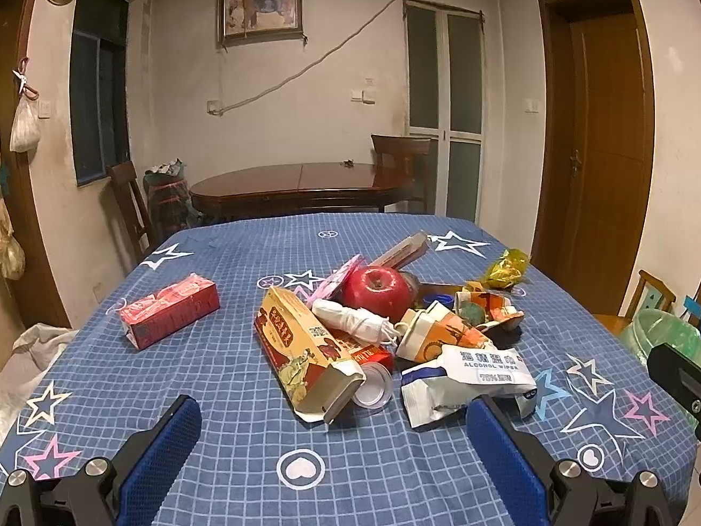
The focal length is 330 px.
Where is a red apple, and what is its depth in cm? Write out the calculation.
Location: (379, 290)
Edge pixels: (348, 279), (411, 303)
Size in pixels = sqrt((411 - 348)^2 + (303 - 279)^2) = 67 px
Physical size ≈ 7.5 cm
Depth = focal length * physical size / size in pixels = 330 * 7.5 / 67 = 36.9 cm
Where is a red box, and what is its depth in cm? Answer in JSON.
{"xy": [150, 319], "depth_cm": 35.4}
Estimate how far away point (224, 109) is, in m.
1.92
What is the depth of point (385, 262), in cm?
39.5
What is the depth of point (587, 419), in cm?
23.1
